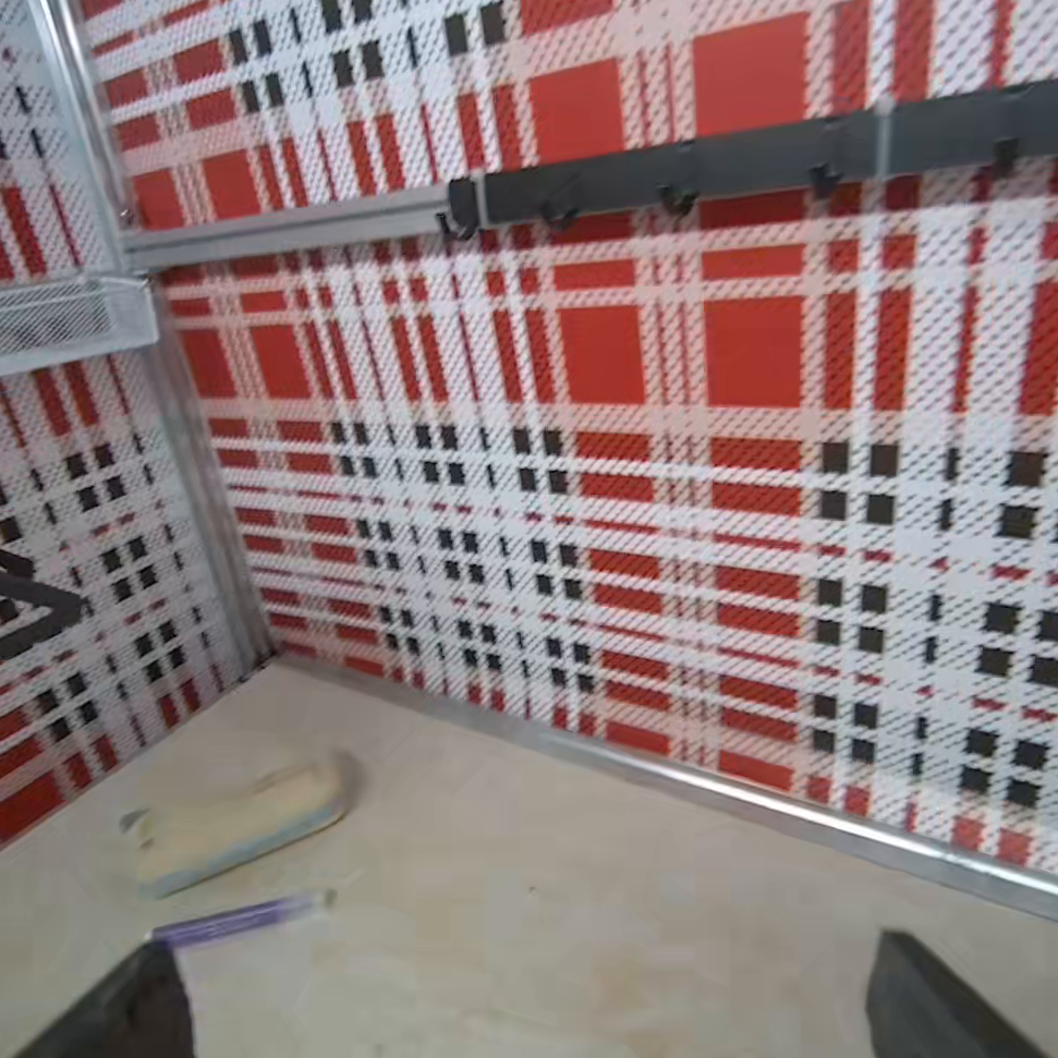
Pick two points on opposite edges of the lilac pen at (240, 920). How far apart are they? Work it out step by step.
Physical span ≈ 13.7 cm
Opposite edges: (153, 941), (333, 899)
Span in the image = √((333 − 153)² + (941 − 899)²) = 185 px
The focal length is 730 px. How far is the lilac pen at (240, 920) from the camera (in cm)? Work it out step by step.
Depth = focal length × physical span / span in the image = 730 × 13.7 / 185 = 54.1 cm
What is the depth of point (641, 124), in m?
0.466
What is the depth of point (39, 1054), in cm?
7.4
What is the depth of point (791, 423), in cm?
50.5
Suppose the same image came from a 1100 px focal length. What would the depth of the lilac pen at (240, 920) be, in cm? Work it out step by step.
Depth = focal length × physical span / span in the image = 1100 × 13.7 / 185 = 81.5 cm
